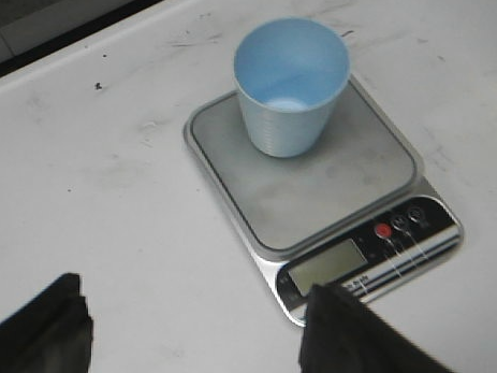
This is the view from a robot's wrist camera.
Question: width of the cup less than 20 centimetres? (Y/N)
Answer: Y

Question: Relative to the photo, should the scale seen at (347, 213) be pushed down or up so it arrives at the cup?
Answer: up

